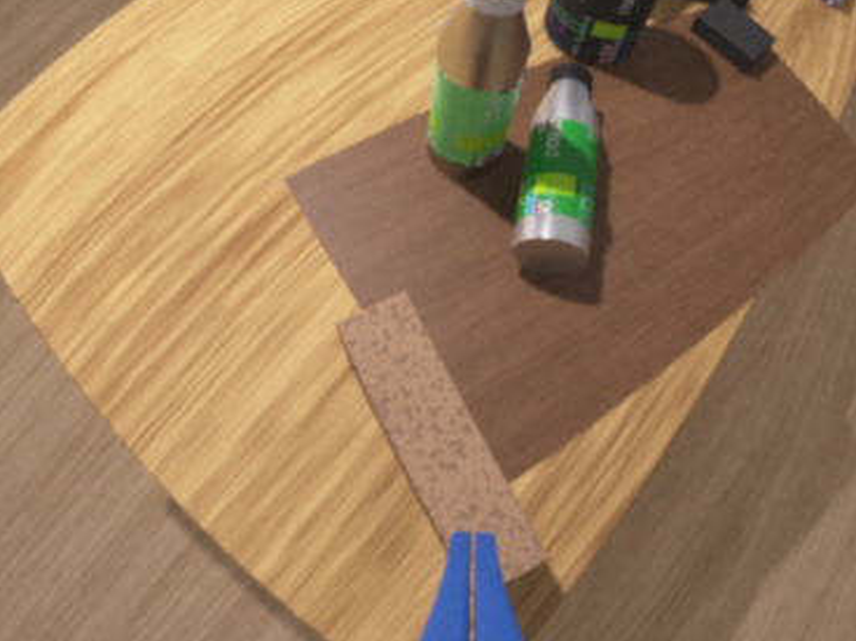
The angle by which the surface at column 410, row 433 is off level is 0°.
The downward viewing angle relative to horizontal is 71°.
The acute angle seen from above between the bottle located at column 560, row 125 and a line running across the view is 79°.
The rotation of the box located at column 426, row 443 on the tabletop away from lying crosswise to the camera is 63°.
